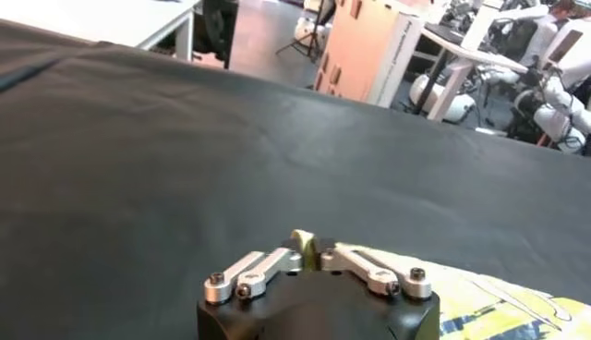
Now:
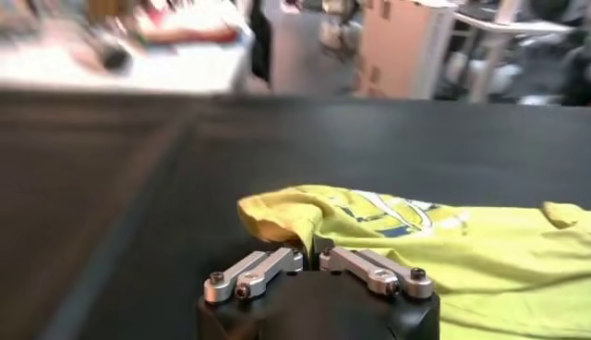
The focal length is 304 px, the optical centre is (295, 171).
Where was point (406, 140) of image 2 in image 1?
[335, 147]
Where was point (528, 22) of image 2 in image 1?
[491, 54]
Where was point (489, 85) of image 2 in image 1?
[446, 112]
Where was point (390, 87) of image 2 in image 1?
[349, 92]
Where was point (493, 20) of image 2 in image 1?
[460, 44]
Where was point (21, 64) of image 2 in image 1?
out of view
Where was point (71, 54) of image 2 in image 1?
out of view
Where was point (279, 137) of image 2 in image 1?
[163, 112]
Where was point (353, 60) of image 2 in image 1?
[320, 60]
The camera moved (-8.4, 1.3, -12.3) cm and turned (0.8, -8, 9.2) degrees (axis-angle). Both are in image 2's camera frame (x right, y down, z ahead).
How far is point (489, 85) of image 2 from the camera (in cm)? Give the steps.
Same point in image 1: (446, 112)
Lens distortion: small
Corrected for the turn = (446, 112) rotated by (-0.8, 8, -9.2) degrees = (490, 83)
Parallax in y = 83 - 85 = -2 px, too small to triangulate
Depth ≈ 152.2 cm
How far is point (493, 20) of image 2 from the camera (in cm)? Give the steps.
Same point in image 1: (460, 44)
Lens distortion: small
Corrected for the turn = (460, 44) rotated by (-0.8, 8, -9.2) degrees = (493, 8)
Parallax in y = 8 - 20 = -12 px
Pixels from centre = 8 - 171 = -163 px
Depth = (focal length × move down - pixels from centre × move ahead) / parallax = (304 × 1.3 - (-163) × (-12.3)) / (-12) = (395.2 - 2004.9) / (-12) = -1609.7 / (-12) = 134.1 cm
